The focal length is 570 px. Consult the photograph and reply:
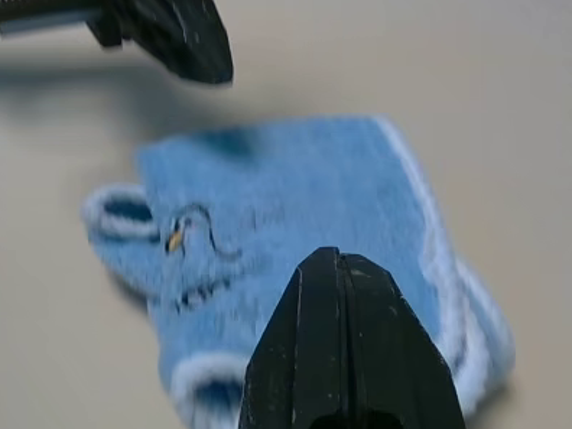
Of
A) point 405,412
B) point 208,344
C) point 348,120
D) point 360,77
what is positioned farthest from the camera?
point 360,77

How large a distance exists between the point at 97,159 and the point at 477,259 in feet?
0.617

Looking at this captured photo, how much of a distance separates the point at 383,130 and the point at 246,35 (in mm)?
174

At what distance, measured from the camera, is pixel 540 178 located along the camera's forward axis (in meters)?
0.313

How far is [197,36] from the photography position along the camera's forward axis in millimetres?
204

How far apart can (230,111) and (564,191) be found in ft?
0.610

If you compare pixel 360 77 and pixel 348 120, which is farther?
pixel 360 77

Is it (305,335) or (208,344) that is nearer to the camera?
(305,335)

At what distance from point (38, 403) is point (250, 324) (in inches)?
3.04

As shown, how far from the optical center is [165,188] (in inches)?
8.97

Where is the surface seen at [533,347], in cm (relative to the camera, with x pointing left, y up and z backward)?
(-10.0, -5.4, -23.0)

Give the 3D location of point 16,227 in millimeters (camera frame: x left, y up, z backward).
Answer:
(116, -6, -243)

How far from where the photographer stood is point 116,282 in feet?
0.756

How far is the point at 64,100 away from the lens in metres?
0.314

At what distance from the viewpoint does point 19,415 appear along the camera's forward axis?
18.5 cm

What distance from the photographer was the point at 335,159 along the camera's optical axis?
24.5 centimetres

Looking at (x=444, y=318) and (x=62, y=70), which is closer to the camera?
(x=444, y=318)

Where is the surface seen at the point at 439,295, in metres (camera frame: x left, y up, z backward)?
(-0.055, -0.029, -0.204)

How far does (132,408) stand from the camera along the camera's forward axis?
19.3 cm

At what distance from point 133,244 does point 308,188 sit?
0.243ft

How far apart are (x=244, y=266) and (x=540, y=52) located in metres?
0.331

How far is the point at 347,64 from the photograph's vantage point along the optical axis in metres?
0.376

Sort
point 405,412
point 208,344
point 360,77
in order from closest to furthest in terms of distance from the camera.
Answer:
1. point 405,412
2. point 208,344
3. point 360,77
